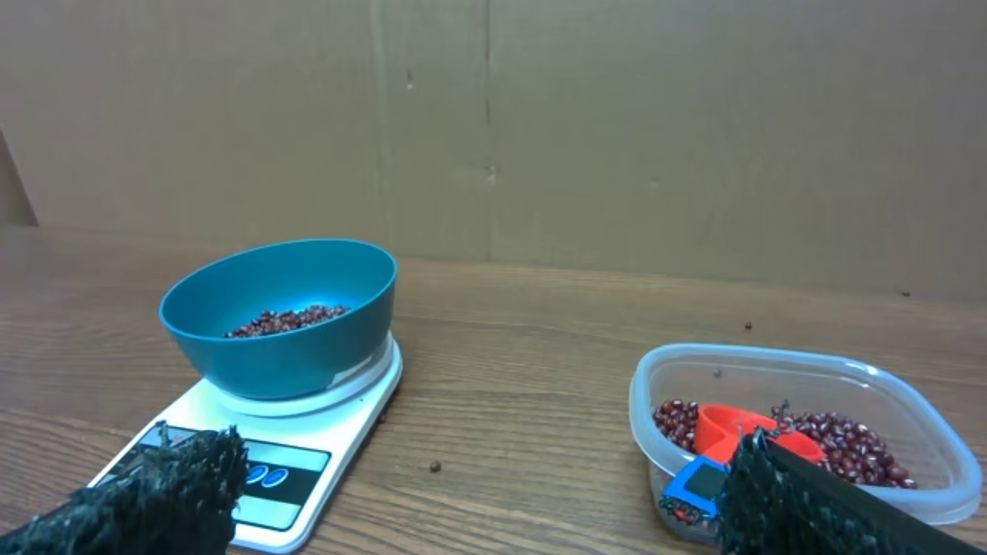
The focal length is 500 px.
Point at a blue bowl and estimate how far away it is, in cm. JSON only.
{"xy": [286, 276], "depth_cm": 44.8}
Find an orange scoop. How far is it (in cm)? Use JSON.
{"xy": [728, 423], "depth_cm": 30.3}
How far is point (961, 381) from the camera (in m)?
0.405
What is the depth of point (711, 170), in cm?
54.5
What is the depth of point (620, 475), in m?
0.327
